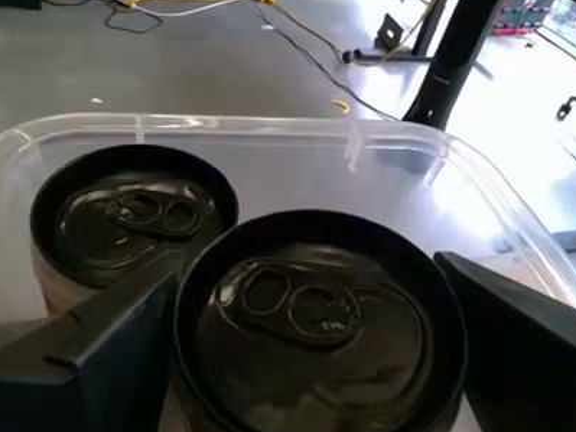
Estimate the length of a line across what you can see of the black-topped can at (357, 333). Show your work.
Physical span ≈ 5.5 cm
Endpoints: (173, 333), (464, 333)
Span in the image = 464 - 173 = 291 px
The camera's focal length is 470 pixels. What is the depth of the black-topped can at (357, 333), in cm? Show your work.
Depth = focal length · physical span / span in the image = 470 · 5.5 / 291 = 8.9 cm
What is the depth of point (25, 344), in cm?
6.3
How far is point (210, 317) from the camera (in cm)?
9.1
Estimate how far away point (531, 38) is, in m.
2.93
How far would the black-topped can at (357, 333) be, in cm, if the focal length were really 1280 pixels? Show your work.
Depth = focal length · physical span / span in the image = 1280 · 5.5 / 291 = 24.2 cm
